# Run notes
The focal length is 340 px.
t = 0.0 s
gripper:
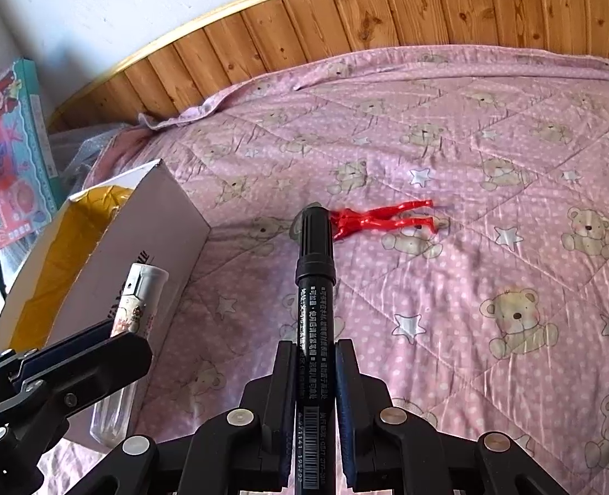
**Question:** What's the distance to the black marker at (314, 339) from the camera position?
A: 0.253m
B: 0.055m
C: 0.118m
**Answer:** C

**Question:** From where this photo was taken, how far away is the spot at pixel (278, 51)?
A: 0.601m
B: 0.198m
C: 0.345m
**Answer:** A

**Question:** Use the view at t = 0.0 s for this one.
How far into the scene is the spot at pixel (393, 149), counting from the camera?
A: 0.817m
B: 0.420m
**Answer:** B

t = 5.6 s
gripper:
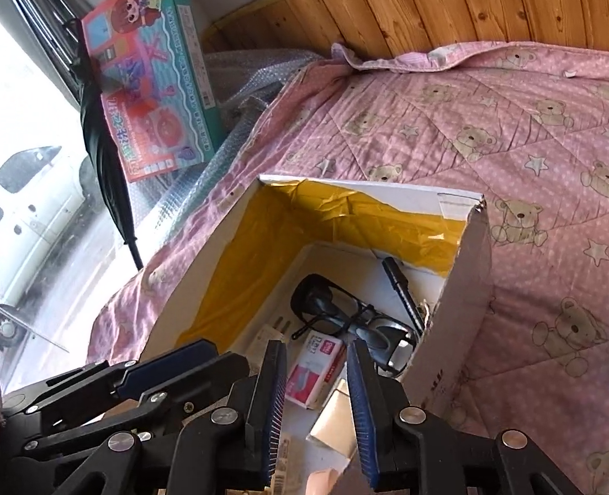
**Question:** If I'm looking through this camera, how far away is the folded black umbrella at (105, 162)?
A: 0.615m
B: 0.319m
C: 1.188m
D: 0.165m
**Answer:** A

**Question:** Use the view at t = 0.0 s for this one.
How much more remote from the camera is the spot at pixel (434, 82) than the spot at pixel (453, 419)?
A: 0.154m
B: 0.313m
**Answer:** B

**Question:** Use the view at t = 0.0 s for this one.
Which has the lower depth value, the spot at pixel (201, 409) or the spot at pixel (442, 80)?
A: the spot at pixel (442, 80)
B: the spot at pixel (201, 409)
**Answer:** B

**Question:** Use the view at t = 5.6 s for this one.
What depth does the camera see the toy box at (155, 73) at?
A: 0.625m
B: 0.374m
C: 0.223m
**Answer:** A

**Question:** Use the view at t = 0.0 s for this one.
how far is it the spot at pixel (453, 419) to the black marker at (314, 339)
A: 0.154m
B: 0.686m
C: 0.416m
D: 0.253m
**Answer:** A

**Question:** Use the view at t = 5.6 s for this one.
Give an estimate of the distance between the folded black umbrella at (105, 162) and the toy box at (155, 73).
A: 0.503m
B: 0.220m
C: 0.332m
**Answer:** B

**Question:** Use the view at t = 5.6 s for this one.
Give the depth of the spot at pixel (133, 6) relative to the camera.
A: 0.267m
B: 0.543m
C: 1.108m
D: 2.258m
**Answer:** B

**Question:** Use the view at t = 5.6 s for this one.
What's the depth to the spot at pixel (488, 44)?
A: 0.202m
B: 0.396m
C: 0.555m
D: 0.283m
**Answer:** B

